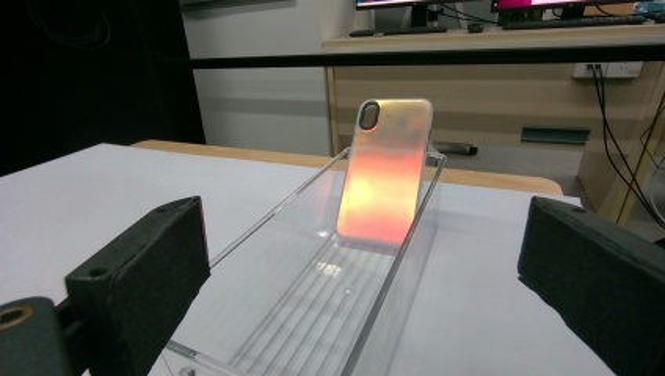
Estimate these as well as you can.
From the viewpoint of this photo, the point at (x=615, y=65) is 1.08 metres away.
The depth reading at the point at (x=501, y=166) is 1.95 metres.
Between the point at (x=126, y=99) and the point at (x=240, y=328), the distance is 1.58 metres.
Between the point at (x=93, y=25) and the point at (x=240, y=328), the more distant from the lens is the point at (x=93, y=25).
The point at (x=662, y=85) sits 1.07 metres from the camera.
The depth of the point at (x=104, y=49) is 1.37 metres.
